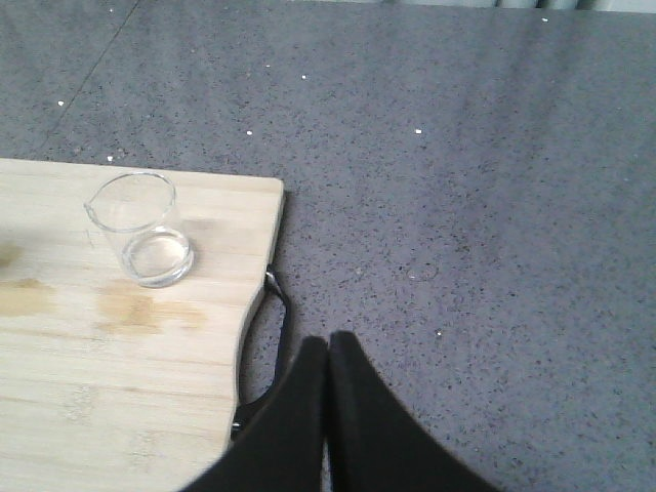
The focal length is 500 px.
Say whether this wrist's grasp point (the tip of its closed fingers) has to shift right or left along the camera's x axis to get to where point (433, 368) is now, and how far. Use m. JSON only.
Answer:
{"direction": "right", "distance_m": 0.062}

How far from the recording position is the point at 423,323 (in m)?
0.331

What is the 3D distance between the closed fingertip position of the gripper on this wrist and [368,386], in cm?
3.0

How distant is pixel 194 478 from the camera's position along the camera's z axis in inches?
9.94

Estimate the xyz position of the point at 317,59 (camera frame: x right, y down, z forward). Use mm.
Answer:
(-16, -186, 534)

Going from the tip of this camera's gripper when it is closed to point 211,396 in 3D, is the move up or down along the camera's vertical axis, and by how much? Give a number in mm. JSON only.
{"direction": "down", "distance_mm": 57}

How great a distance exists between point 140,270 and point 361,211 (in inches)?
6.69

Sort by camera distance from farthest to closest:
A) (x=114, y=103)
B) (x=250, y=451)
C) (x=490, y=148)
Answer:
1. (x=114, y=103)
2. (x=490, y=148)
3. (x=250, y=451)

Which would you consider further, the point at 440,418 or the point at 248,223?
the point at 248,223

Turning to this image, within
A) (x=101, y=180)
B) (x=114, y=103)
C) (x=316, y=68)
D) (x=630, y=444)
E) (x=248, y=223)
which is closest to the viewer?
(x=630, y=444)

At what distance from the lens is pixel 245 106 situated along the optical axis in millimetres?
482

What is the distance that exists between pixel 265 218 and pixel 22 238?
16.8cm

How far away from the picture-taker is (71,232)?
355 mm

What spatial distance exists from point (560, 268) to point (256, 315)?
21.6 cm

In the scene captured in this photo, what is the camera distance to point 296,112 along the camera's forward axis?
476 millimetres

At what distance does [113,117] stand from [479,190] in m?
0.336

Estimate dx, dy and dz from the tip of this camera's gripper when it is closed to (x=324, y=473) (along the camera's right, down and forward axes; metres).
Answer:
(-0.005, 0.089, 0.140)

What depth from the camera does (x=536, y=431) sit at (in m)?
0.287

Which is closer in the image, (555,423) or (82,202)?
(555,423)

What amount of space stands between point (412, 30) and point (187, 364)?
0.453 m

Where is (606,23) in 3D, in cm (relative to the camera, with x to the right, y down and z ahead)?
(31.7, -24.5, 58.5)

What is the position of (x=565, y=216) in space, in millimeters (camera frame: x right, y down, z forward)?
(181, -14, 392)

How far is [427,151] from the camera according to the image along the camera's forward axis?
17.38 inches

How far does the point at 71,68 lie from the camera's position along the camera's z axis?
520 mm

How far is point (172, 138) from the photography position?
450mm

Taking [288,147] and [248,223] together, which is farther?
[288,147]

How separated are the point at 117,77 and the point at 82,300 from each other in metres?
0.283
